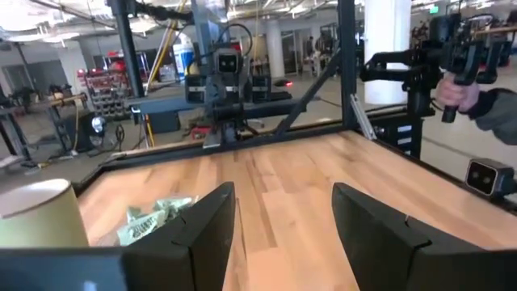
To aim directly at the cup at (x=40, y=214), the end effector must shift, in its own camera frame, down.
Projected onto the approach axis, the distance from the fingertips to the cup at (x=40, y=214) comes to 16.8 cm.
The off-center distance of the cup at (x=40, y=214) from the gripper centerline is 27.6 cm left.
